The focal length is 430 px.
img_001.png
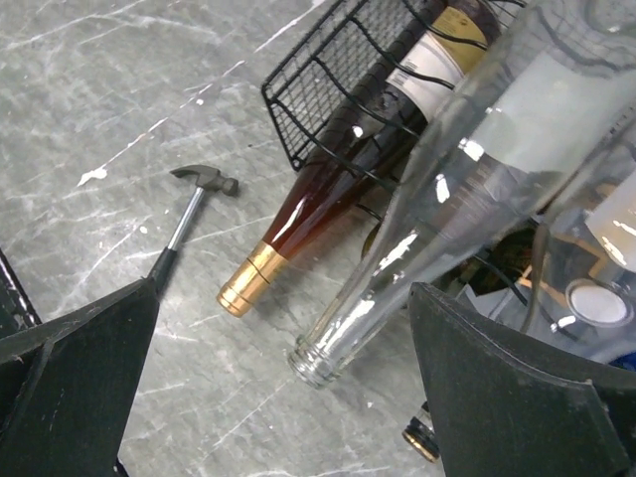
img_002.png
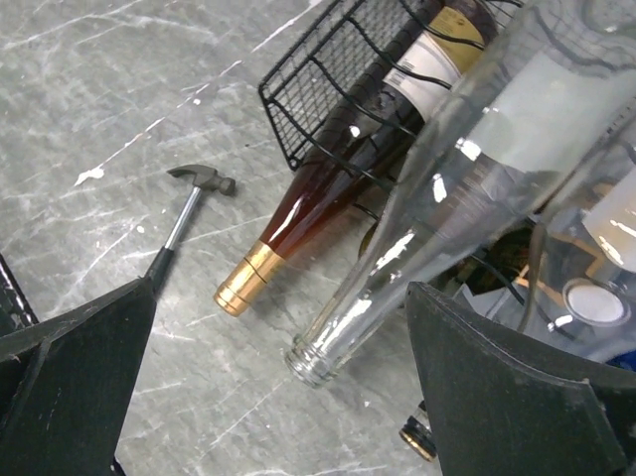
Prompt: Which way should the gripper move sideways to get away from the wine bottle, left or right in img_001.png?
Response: left

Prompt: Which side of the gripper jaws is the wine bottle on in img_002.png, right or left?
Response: right

